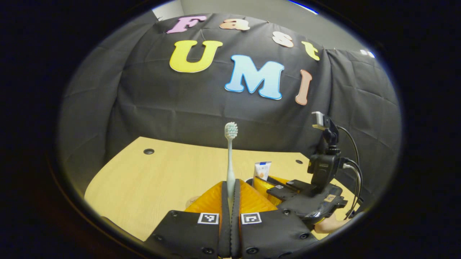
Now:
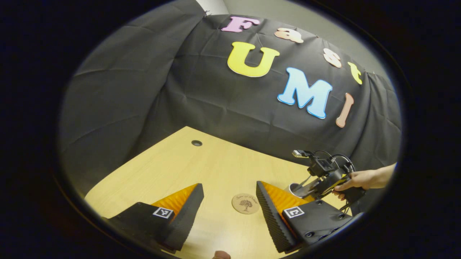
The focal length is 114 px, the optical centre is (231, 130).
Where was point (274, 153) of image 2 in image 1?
[236, 146]
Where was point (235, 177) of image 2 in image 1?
[189, 180]
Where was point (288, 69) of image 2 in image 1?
[233, 57]
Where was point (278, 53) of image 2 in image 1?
[221, 43]
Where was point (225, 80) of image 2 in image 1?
[168, 81]
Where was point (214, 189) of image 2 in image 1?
[165, 197]
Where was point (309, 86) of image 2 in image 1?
[258, 69]
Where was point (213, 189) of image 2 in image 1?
[163, 197]
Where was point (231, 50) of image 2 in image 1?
[173, 51]
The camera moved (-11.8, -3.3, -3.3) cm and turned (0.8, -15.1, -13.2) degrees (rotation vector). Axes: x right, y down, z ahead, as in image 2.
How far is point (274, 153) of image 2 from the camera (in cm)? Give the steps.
In image 1: (236, 146)
Lens distortion: too large to triangulate
Depth by eye ≈ 82.8 cm
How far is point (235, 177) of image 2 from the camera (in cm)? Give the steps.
In image 1: (189, 180)
Lens distortion: too large to triangulate
Depth by eye ≈ 43.3 cm
